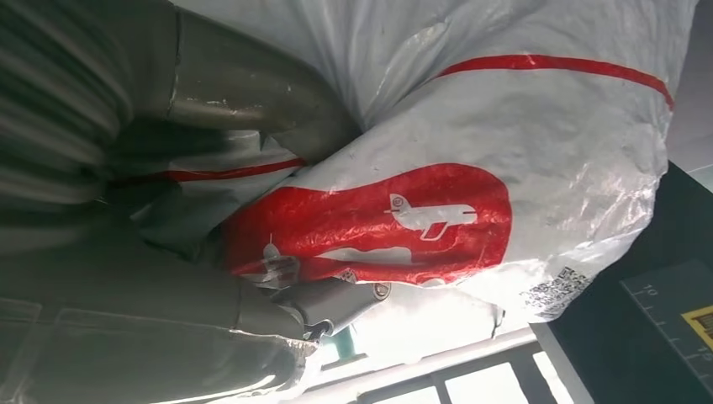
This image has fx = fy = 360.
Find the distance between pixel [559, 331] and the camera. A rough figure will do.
Roughly 8 inches.
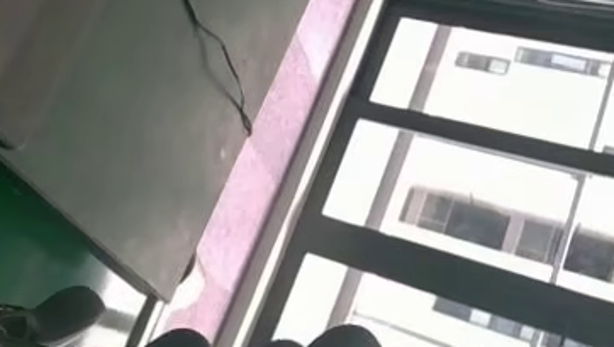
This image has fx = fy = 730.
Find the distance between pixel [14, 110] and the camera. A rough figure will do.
Roughly 15 inches.
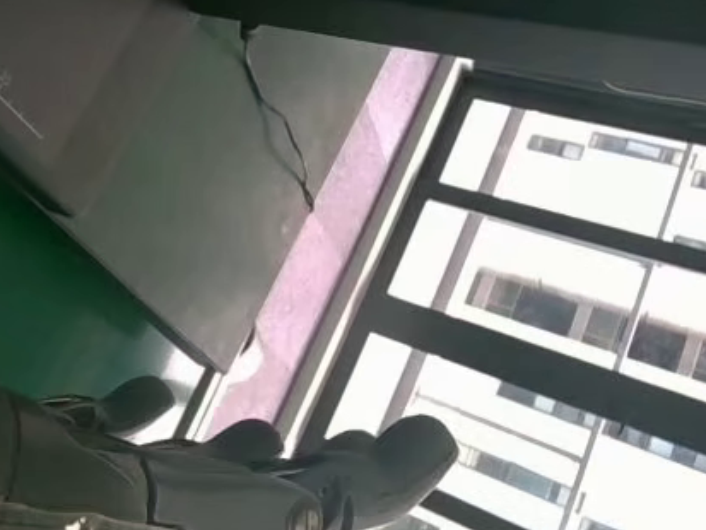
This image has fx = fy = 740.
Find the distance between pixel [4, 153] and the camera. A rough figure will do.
Roughly 14 inches.
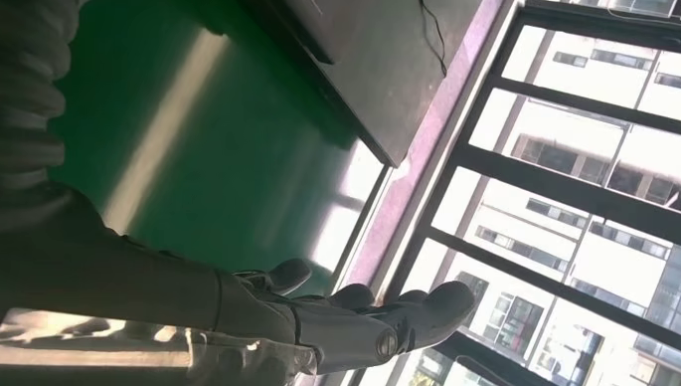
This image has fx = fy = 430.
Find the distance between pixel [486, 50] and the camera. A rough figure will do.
Roughly 121 inches.
